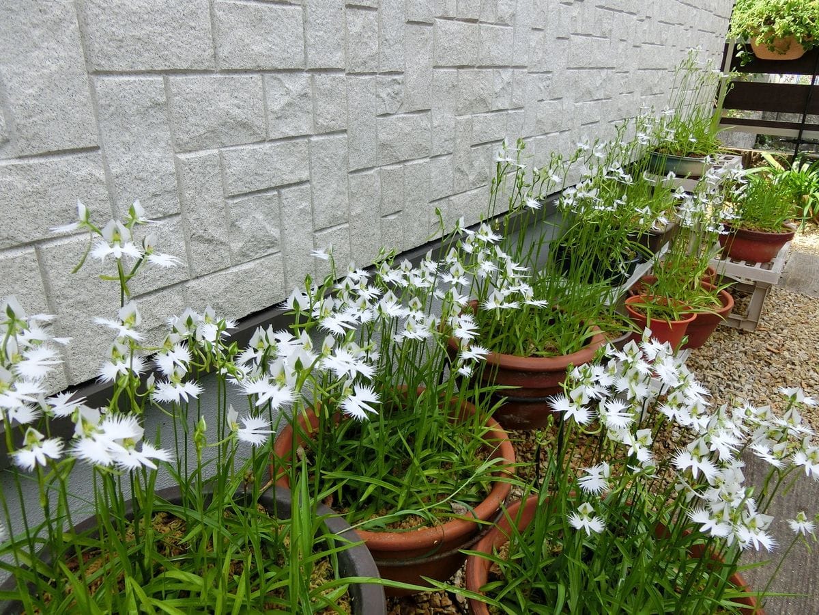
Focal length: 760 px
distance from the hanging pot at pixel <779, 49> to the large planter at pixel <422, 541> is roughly 292.3 centimeters
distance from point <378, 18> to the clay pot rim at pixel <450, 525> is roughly 82.4 centimeters
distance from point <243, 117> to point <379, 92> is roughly 30.3 centimeters
